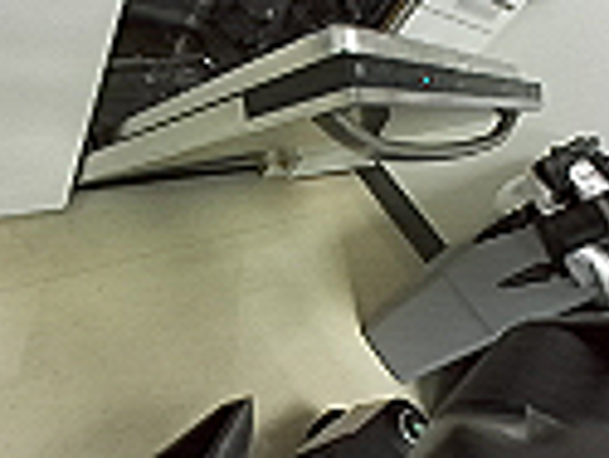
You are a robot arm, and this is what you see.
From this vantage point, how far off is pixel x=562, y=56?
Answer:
122.8 centimetres
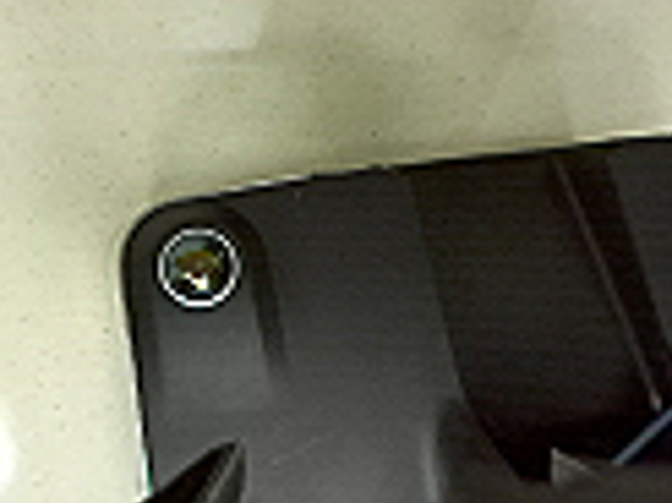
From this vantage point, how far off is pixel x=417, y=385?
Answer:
36.1 centimetres
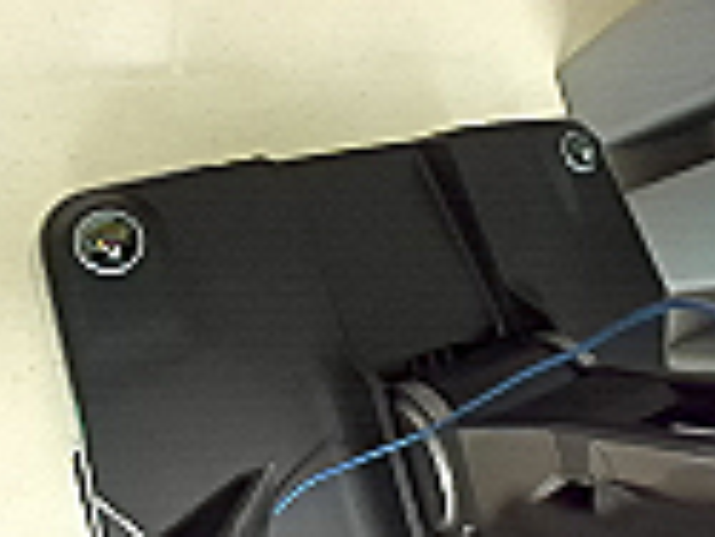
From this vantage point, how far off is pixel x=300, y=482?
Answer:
41.9 centimetres
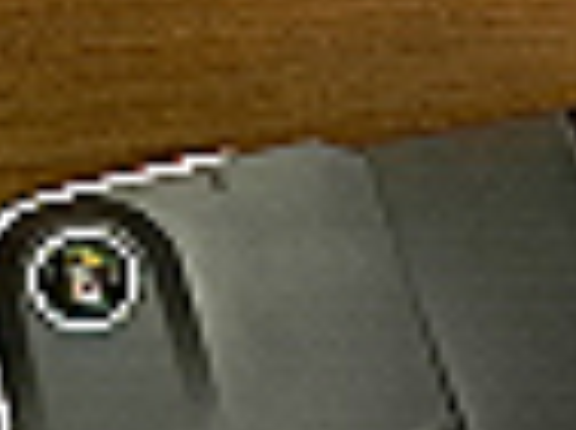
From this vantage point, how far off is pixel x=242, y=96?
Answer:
66.0 centimetres
